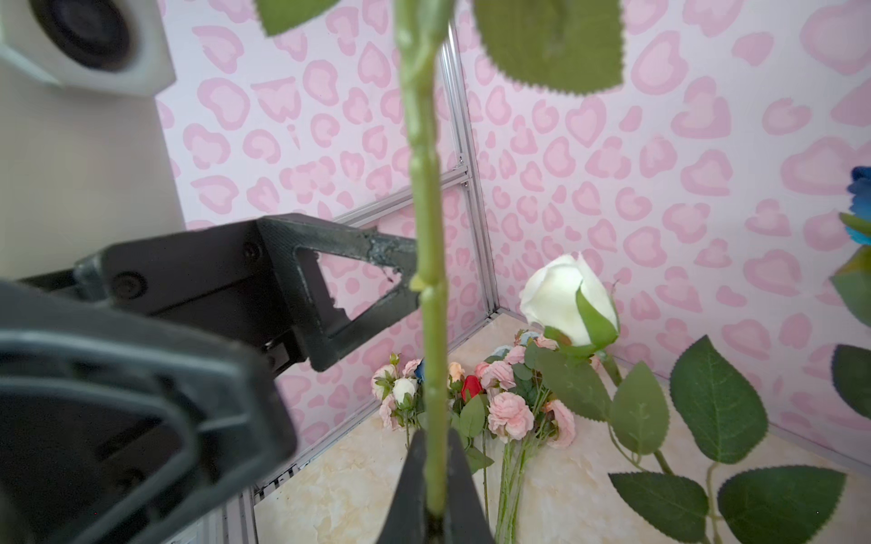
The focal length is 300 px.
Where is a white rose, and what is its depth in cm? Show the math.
Position in the image: (582, 314)
Endpoints: (548, 326), (603, 285)
Size in the image = √((603 − 548)² + (326 − 285)²) = 69 px
Real size ≈ 4.0 cm
Distance = focal length × real size / size in the image = 300 × 4.0 / 69 = 17.4 cm
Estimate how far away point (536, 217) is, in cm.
70.4
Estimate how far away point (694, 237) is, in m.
0.478
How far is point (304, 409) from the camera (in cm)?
69.5
